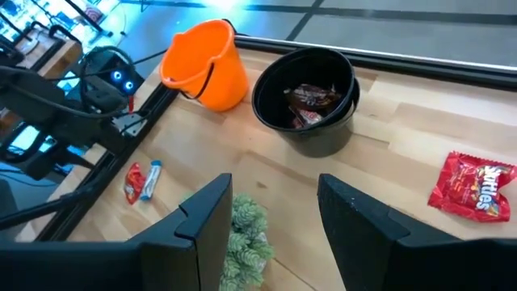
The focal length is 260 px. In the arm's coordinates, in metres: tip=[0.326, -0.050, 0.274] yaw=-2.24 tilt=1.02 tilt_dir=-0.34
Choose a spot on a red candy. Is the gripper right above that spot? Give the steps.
Red candy: at (465, 195)
Spot straight below the gripper: (373, 270)
Gap right in the image ≈ 0.120 m
Gap up in the image ≈ 0.072 m
Image right, in the arm's axes = (cos(yaw), sin(yaw)) = (cos(-2.24), sin(-2.24)) = (-0.620, -0.784)
Image up, in the arm's axes = (-sin(yaw), cos(yaw)) = (0.784, -0.620)
Move = gap right × image right + gap up × image up = 0.120 × (-0.620, -0.784) + 0.072 × (0.784, -0.620) = (-0.018, -0.139) m
Target = tip + move = (0.326, -0.050) + (-0.018, -0.139) = (0.308, -0.189) m
Length of the move = √((-0.018)² + (-0.139)²) = 0.140 m
Lined up (within 0.02 m)? 0.140 ≥ 0.02, so no
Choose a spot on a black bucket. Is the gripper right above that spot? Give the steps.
Black bucket: at (315, 65)
Spot straight below the gripper: (373, 270)
Gap right in the image ≈ -0.012 m
Gap up in the image ≈ 0.281 m
Image right, in the arm's axes = (cos(yaw), sin(yaw)) = (cos(-2.24), sin(-2.24)) = (-0.620, -0.784)
Image up, in the arm's axes = (-sin(yaw), cos(yaw)) = (0.784, -0.620)
Move = gap right × image right + gap up × image up = -0.012 × (-0.620, -0.784) + 0.281 × (0.784, -0.620) = (0.228, -0.165) m
Target = tip + move = (0.326, -0.050) + (0.228, -0.165) = (0.554, -0.215) m
Length of the move = √(0.228² + (-0.165)²) = 0.281 m
Lined up (within 0.02 m)? 0.281 ≥ 0.02, so no
